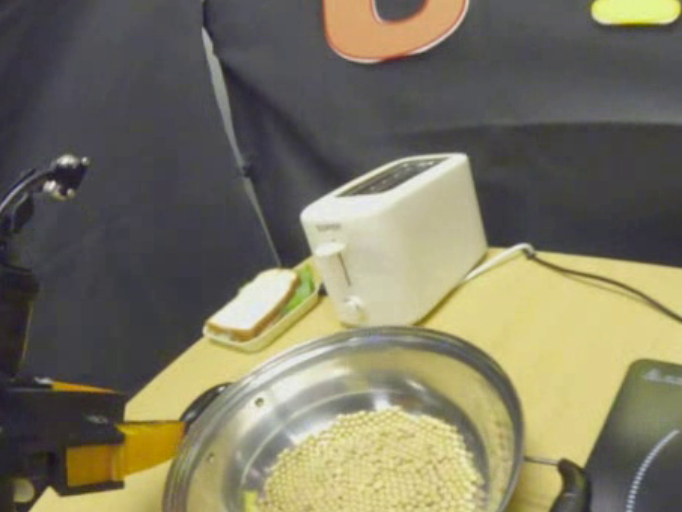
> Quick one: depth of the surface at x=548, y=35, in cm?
About 56.7 centimeters
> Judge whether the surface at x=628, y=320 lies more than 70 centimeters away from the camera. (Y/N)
N
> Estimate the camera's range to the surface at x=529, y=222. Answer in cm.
About 70.8 centimeters
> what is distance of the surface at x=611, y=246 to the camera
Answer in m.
About 0.628 meters
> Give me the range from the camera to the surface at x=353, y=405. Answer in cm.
About 38.5 centimeters
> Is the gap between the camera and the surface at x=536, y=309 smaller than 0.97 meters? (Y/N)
Y
